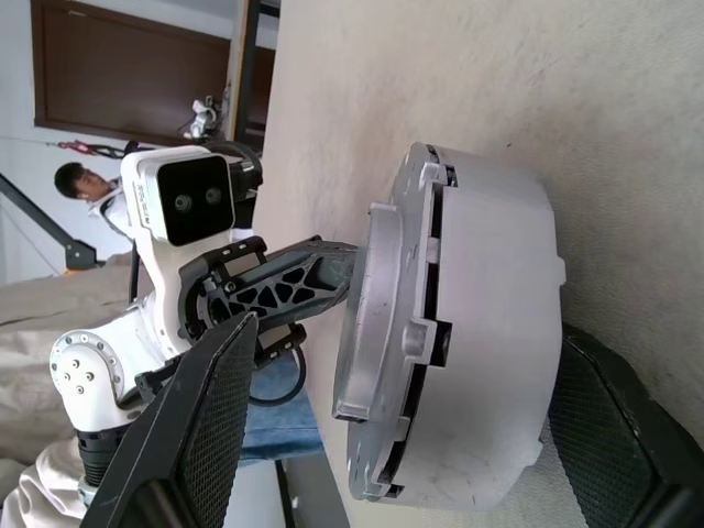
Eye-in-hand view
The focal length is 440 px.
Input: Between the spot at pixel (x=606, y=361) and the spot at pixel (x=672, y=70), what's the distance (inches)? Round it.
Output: 2 inches
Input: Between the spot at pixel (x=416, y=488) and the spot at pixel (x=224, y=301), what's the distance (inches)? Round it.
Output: 4 inches
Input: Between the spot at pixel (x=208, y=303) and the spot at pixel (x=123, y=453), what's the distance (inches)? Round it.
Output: 5 inches
